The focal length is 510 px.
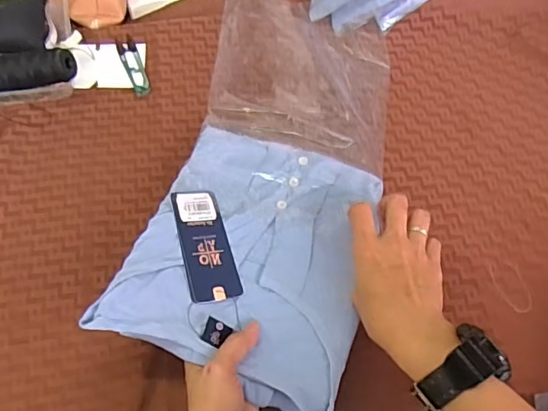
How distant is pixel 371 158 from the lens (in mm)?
593

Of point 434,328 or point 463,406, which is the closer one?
point 463,406

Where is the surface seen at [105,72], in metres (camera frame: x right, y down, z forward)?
(-0.211, -0.164, 0.656)

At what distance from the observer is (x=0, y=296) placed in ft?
1.65

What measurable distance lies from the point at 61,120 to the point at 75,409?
341 mm

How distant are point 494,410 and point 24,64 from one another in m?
0.58

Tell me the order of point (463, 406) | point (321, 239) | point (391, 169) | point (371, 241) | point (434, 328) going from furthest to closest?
1. point (391, 169)
2. point (321, 239)
3. point (371, 241)
4. point (434, 328)
5. point (463, 406)

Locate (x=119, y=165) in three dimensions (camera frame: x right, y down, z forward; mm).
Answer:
(-178, -43, 591)

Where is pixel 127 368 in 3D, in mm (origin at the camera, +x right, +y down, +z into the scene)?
(-140, 156, 471)

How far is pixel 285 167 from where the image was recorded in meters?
0.54

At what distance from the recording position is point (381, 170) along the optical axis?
589 millimetres

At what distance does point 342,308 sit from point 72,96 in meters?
0.43

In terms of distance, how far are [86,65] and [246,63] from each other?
0.20 meters

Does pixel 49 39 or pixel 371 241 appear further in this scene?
pixel 49 39

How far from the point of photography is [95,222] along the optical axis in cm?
55.4

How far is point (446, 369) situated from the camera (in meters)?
0.35

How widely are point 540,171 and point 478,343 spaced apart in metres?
0.33

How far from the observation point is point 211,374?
38.3cm

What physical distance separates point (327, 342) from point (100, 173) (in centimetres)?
32.8

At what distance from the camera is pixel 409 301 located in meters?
0.39

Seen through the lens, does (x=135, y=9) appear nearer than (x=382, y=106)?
No

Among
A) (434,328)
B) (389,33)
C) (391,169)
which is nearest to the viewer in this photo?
(434,328)

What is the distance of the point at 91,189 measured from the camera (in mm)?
575
